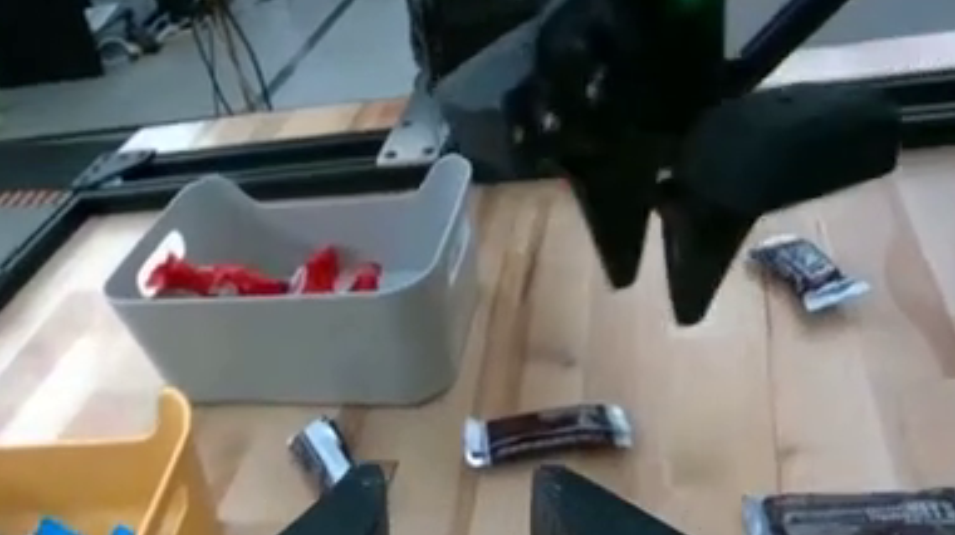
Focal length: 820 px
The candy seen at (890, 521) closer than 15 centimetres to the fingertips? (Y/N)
N

